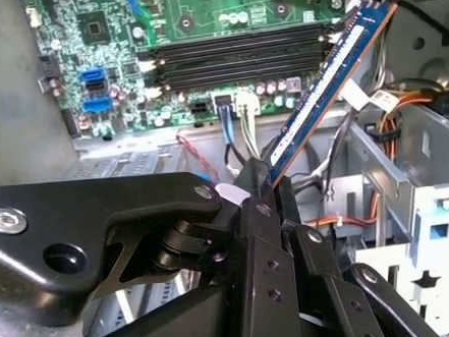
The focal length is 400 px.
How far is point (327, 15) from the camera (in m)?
0.316
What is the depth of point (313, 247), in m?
0.120
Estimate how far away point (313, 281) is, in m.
0.103
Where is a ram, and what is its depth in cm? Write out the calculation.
Location: (333, 83)
Opposite edges: (271, 167), (380, 3)
Span in the image = sqrt((380 - 271)**2 + (167 - 3)**2) = 197 px
Physical span ~ 6.8 cm
Distance from the camera = focal length * physical span / span in the image = 400 * 6.8 / 197 = 13.8 cm
